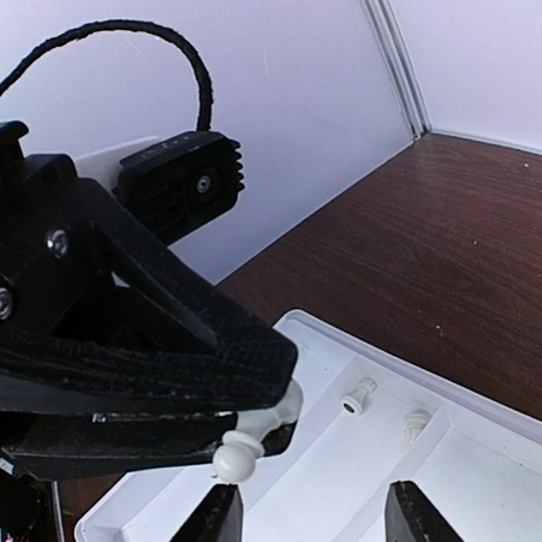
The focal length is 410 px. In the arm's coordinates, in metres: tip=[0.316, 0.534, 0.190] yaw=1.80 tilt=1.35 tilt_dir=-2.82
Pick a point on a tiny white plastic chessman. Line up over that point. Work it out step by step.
Tiny white plastic chessman: pixel (236, 457)
Where the gripper would land: (314, 503)
Error right in the picture ~ -0.002 m
Error up in the picture ~ -0.004 m
Picture right, in the arm's axes = (cos(yaw), sin(yaw)) = (cos(1.80), sin(1.80)) = (-0.227, 0.974)
Picture up, in the arm's axes = (-sin(yaw), cos(yaw)) = (-0.974, -0.227)
Move = error right * picture right + error up * picture up = -0.002 * (-0.227, 0.974) + (-0.004) * (-0.974, -0.227) = (0.004, -0.001) m
Goal = tip + move = (0.316, 0.534) + (0.004, -0.001) = (0.320, 0.533) m
Length of the move = sqrt(0.004**2 + (-0.001)**2) = 0.004 m
Lined up to begin with (within 0.02 m)? 0.004 < 0.02, so yes
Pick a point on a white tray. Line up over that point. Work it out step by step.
White tray: pixel (506, 475)
Where the gripper would land: (314, 503)
Error right in the picture ~ 0.063 m
Error up in the picture ~ 0.058 m
Picture right, in the arm's axes = (cos(yaw), sin(yaw)) = (cos(1.80), sin(1.80)) = (-0.227, 0.974)
Picture up, in the arm's axes = (-sin(yaw), cos(yaw)) = (-0.974, -0.227)
Move = error right * picture right + error up * picture up = 0.063 * (-0.227, 0.974) + 0.058 * (-0.974, -0.227) = (-0.071, 0.048) m
Goal = tip + move = (0.316, 0.534) + (-0.071, 0.048) = (0.245, 0.582) m
Length of the move = sqrt((-0.071)**2 + 0.048**2) = 0.086 m
Lined up to begin with (within 0.02 m)? 0.086 >= 0.02, so no
